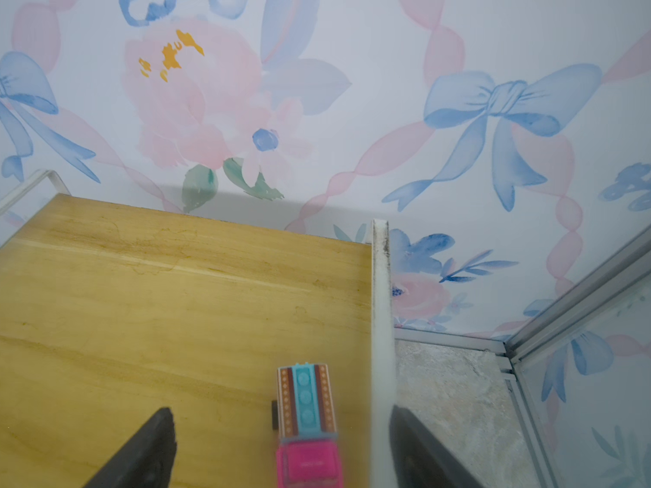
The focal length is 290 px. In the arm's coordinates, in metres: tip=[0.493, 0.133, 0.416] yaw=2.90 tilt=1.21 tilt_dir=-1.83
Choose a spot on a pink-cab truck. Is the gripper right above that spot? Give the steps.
Pink-cab truck: at (308, 464)
Spot straight below the gripper: (276, 450)
Gap right in the image ≈ 0.013 m
Gap up in the image ≈ -0.005 m
Image right, in the arm's axes = (cos(yaw), sin(yaw)) = (cos(2.90), sin(2.90)) = (-0.971, 0.239)
Image up, in the arm's axes = (-sin(yaw), cos(yaw)) = (-0.239, -0.971)
Move = gap right × image right + gap up × image up = 0.013 × (-0.971, 0.239) + (-0.005) × (-0.239, -0.971) = (-0.011, 0.008) m
Target = tip + move = (0.493, 0.133) + (-0.011, 0.008) = (0.482, 0.141) m
Distance to move = √((-0.011)² + 0.008²) = 0.014 m
Lined up (within 0.02 m)? 0.014 < 0.02, so yes
